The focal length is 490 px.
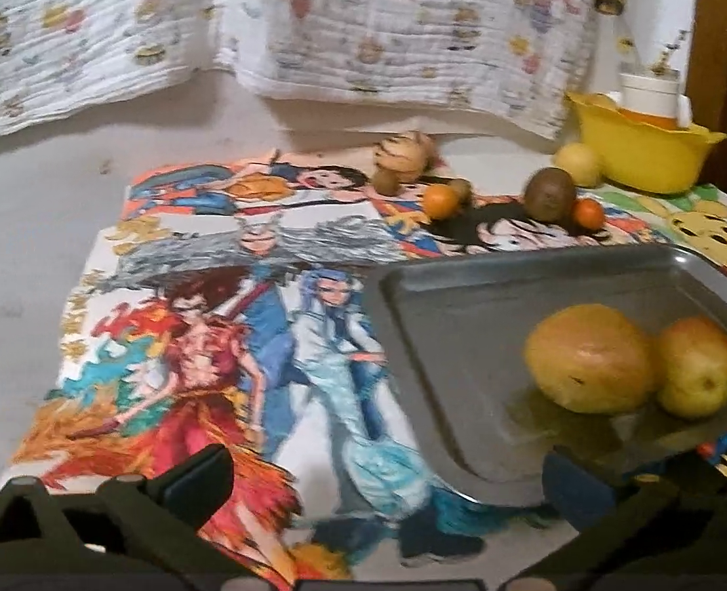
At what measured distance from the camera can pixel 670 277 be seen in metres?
0.350

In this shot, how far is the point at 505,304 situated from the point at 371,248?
0.119m

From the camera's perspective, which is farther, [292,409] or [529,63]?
[529,63]

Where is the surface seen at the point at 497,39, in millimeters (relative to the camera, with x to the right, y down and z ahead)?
(161, -321, 526)

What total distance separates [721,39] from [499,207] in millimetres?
467

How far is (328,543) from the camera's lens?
16.9 cm

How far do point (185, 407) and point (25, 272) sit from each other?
481 millimetres

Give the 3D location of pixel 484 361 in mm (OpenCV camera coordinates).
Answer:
(69, 37, 270)

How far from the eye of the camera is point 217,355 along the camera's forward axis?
0.886ft

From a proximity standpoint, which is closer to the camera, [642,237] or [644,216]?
[642,237]

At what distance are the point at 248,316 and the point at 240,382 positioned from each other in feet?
0.168

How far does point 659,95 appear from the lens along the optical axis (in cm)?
48.0

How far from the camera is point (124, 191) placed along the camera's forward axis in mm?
533

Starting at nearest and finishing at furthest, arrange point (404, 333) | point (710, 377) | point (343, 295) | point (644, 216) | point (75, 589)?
point (75, 589) < point (710, 377) < point (404, 333) < point (343, 295) < point (644, 216)

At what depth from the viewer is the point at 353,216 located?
43.9cm

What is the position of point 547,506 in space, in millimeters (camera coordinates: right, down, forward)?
(78, 89, 181)

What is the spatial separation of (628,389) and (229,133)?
0.505 metres

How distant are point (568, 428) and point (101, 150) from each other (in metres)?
0.555

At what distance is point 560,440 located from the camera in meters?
0.213

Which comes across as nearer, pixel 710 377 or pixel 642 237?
pixel 710 377

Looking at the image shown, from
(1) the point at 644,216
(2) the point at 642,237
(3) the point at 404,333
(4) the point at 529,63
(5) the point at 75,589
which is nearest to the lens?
(5) the point at 75,589

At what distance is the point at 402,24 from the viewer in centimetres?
49.6

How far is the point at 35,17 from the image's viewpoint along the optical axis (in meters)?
0.380
